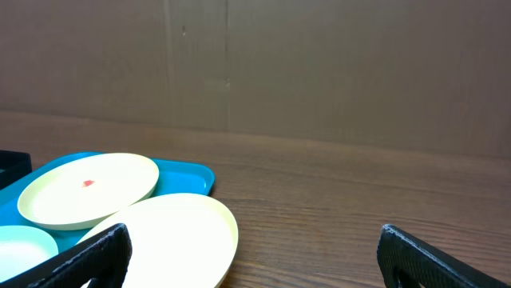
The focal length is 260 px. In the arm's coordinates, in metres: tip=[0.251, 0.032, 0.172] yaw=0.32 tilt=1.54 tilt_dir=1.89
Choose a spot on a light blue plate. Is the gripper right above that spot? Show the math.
Light blue plate: at (27, 244)
Going straight down, the gripper lands: below the picture
Gap right in the picture ~ -0.267 m
Gap up in the picture ~ 0.153 m
Picture right, in the arm's axes = (cos(yaw), sin(yaw)) = (cos(0.32), sin(0.32)) = (0.949, 0.315)
Picture up, in the arm's axes = (-sin(yaw), cos(yaw)) = (-0.315, 0.949)
Move = gap right * picture right + gap up * picture up = -0.267 * (0.949, 0.315) + 0.153 * (-0.315, 0.949) = (-0.302, 0.061) m
Goal = tip + move = (0.251, 0.032) + (-0.302, 0.061) = (-0.051, 0.093) m
Length of the move = sqrt((-0.302)**2 + 0.061**2) = 0.308 m
Lined up (within 0.02 m)? 0.308 >= 0.02, so no
